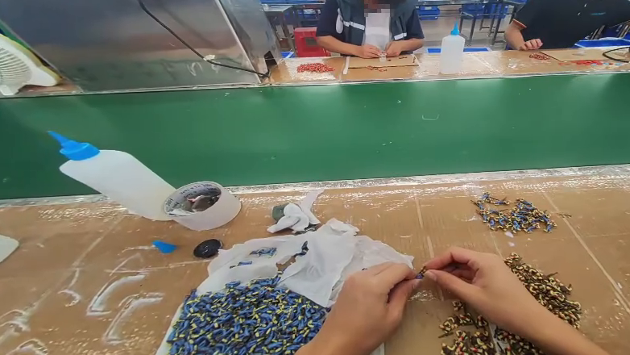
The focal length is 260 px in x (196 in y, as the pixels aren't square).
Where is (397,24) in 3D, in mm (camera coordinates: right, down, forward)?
(361, -918, 1053)

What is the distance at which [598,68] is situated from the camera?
674 mm

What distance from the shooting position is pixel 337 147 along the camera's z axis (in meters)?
1.213

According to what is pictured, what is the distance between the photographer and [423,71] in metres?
0.889

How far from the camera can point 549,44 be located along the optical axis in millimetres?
1006

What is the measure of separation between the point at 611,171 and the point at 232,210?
2.298 feet

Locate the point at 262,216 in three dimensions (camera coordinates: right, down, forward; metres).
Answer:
(-0.078, 0.084, 0.476)

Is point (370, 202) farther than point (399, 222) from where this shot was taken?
Yes

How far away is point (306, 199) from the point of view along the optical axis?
1.552 ft

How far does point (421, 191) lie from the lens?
0.421m

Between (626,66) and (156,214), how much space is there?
1550mm

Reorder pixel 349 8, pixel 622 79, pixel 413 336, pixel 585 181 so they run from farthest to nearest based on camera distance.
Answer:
pixel 349 8 > pixel 622 79 > pixel 585 181 > pixel 413 336

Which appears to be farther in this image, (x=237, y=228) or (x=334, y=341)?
(x=237, y=228)

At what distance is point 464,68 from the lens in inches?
32.58

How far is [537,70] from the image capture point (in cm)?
74.6

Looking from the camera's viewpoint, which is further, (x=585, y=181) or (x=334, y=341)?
(x=585, y=181)

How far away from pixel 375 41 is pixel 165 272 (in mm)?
1324

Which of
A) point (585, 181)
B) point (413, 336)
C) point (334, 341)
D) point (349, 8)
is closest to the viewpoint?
point (334, 341)

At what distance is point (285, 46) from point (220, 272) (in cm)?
421.2

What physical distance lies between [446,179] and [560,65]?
3.228ft

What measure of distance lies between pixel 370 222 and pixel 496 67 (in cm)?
99.2

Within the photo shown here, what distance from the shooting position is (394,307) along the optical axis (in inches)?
10.21

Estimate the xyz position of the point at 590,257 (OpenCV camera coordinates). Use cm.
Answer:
(36.7, 14.9, 26.0)
